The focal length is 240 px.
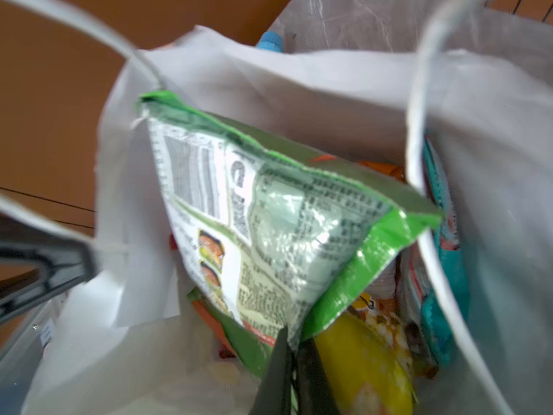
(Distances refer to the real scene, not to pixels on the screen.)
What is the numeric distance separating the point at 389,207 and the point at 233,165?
0.056 meters

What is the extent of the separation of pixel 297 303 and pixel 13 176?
0.517m

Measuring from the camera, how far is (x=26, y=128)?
0.379 meters

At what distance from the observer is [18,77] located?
0.345 metres

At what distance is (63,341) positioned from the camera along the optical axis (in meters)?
0.108

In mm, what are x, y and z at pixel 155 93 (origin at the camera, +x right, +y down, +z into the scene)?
(-56, -50, 117)

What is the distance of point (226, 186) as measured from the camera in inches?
3.87

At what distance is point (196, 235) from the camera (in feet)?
0.393

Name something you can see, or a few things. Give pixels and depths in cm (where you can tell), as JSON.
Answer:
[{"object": "yellow packet", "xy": [361, 363]}, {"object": "teal packet", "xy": [455, 277]}, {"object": "green packet", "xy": [255, 223], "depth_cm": 9.3}]

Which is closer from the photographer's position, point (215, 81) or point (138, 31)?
point (215, 81)

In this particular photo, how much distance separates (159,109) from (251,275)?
3.21 inches

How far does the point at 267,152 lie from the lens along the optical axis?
8.6 cm

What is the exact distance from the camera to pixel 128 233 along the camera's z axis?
5.03 inches

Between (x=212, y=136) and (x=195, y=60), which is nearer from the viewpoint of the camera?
(x=212, y=136)

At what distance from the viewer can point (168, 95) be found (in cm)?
11.4

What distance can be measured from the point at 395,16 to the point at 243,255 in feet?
1.541

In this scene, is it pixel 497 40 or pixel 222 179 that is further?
pixel 497 40

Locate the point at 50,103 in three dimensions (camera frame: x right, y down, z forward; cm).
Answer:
(-33.1, -14.4, 38.1)
